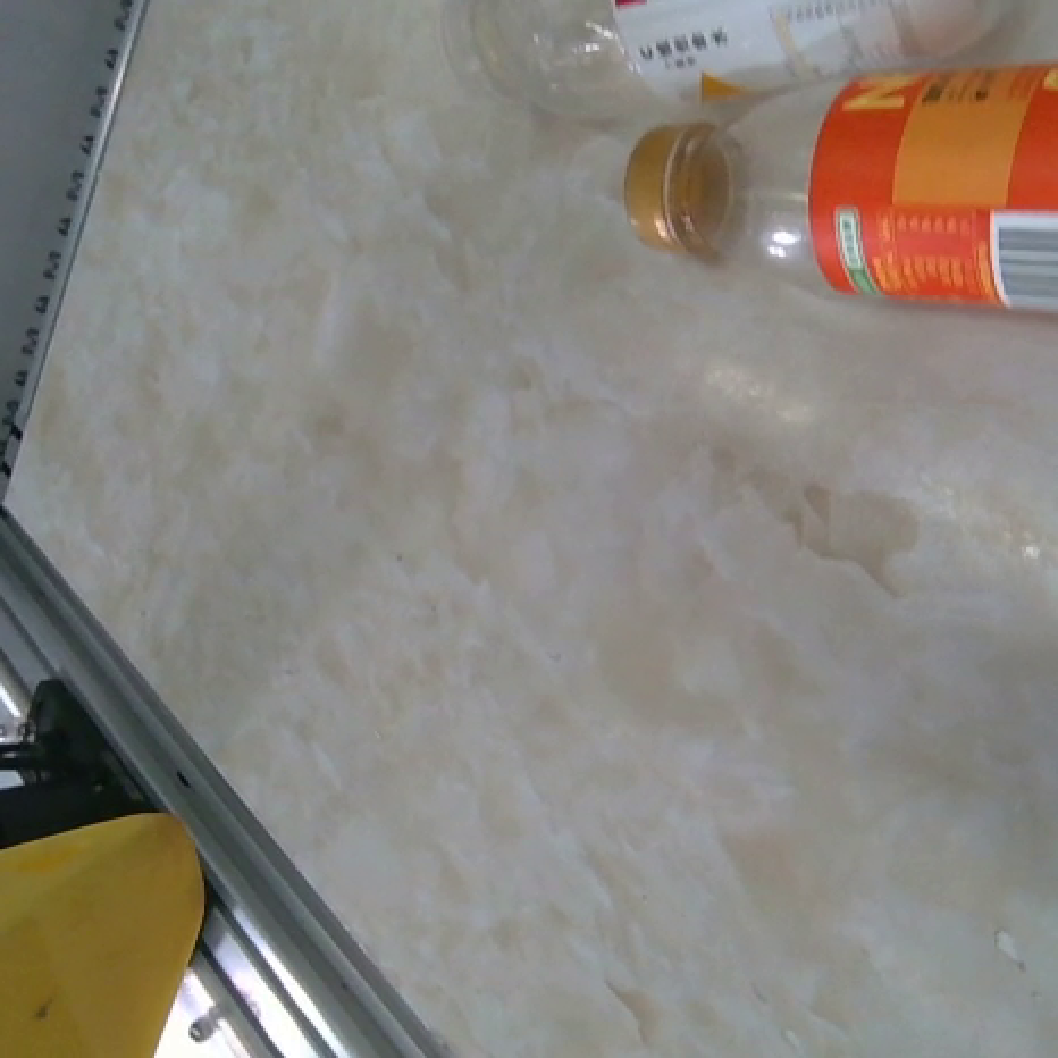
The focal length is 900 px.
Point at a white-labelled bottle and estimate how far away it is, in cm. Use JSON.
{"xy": [568, 60], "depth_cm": 34.7}
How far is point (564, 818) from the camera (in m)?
0.341
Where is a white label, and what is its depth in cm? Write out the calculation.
Position in the image: (734, 26)
Edges: (620, 35), (925, 35)
Size in pixels = 925 − 620 = 305 px
Physical size ≈ 8.7 cm
Distance from the camera = focal length × physical size / size in pixels = 900 × 8.7 / 305 = 25.7 cm
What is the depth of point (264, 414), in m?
0.444
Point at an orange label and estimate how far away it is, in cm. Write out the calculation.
Position in the image: (961, 185)
Edges: (974, 303), (988, 69)
Size in pixels = √((988 − 974)² + (303 − 69)²) = 234 px
Physical size ≈ 5.5 cm
Distance from the camera = focal length × physical size / size in pixels = 900 × 5.5 / 234 = 21.2 cm
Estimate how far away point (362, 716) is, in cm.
40.2
